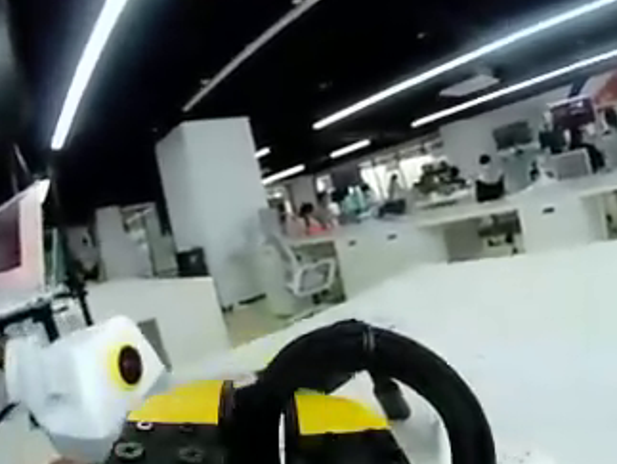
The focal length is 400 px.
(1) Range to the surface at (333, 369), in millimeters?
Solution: 101 millimeters
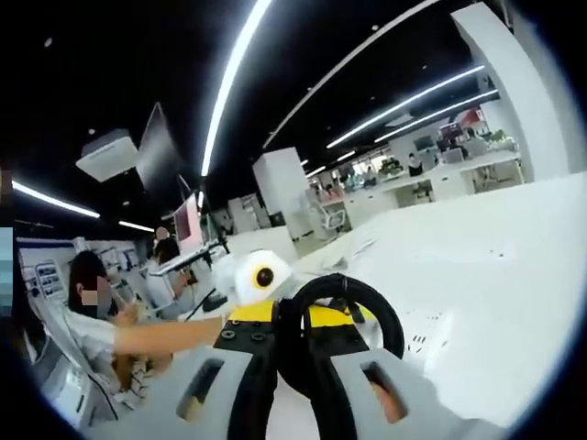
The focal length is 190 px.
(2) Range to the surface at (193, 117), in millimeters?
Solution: 2457 millimeters
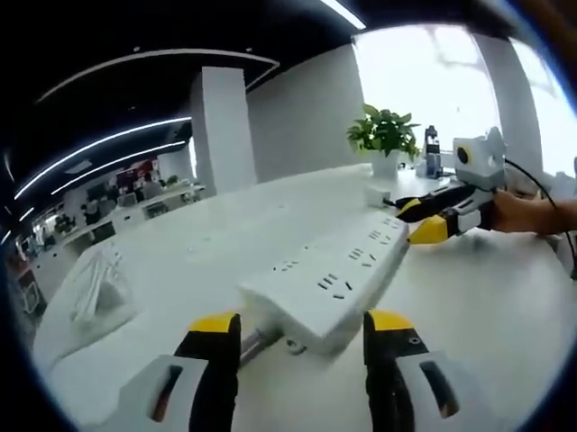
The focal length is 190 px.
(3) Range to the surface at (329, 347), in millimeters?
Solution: 106 millimeters
